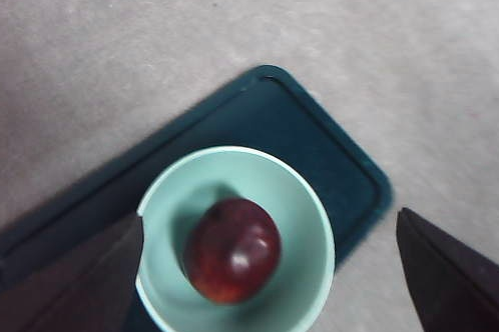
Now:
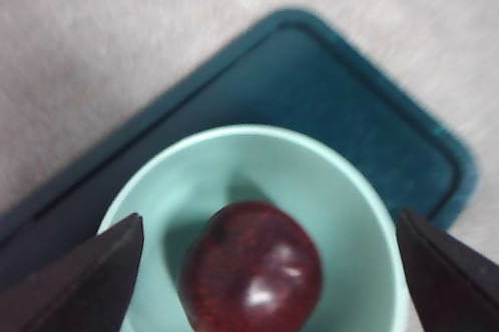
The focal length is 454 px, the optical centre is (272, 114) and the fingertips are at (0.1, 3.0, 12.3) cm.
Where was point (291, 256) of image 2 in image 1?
[262, 232]
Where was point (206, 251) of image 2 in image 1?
[207, 225]
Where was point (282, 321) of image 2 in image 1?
[254, 273]
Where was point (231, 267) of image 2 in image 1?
[224, 235]
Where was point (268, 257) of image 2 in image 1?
[247, 231]
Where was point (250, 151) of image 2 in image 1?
[235, 164]
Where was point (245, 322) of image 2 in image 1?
[231, 272]
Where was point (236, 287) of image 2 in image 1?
[227, 248]
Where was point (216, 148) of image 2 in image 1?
[212, 162]
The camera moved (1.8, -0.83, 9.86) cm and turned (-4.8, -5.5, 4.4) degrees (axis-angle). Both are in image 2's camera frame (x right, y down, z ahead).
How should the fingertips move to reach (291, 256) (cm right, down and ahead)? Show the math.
Same point in image 1: (262, 232)
Lens distortion: small
Corrected for the turn = (262, 232) rotated by (4.8, 5.5, -4.4) degrees = (313, 191)
Shift in y = 191 − 256 = -65 px
Pixels from centre = 191 − 114 = 77 px
Depth = (focal length × move down − pixels from centre × move ahead) / shift = (454 × (-0.83) − 77 × 9.86) / (-65) = (-376.82 − 759.22) / (-65) = -1136.04 / (-65) = 17.5 cm
Right of the camera = (x − centre x) × depth / focal length = (291 − 272) × 17.5 / 454 = 0.7 cm
Down from the camera = (y − centre y) × depth / focal length = (256 − 114) × 17.5 / 454 = 5.5 cm
Offset = (right, down, depth) − fingertips = (0.7, 5.5, 17.5) − (0.1, 3.0, 12.3) = (0.6, 2.5, 5.2) cm
Would the fingertips close on that exact spot? no
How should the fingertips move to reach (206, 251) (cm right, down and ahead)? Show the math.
Same point in image 1: (207, 225)
Lens distortion: small
Corrected for the turn = (207, 225) rotated by (4.8, 5.5, -4.4) degrees = (259, 188)
Shift in y = 188 − 251 = -63 px
Pixels from centre = 188 − 114 = 74 px
Depth = (focal length × move down − pixels from centre × move ahead) / shift = (454 × (-0.83) − 74 × 9.86) / (-63) = (-376.82 − 729.64) / (-63) = -1106.46 / (-63) = 17.6 cm
Right of the camera = (x − centre x) × depth / focal length = (206 − 272) × 17.6 / 454 = -2.6 cm
Down from the camera = (y − centre y) × depth / focal length = (251 − 114) × 17.6 / 454 = 5.3 cm
Offset = (right, down, depth) − fingertips = (-2.6, 5.3, 17.6) − (0.1, 3.0, 12.3) = (-2.7, 2.3, 5.3) cm
Would the fingertips close on that exact spot? no
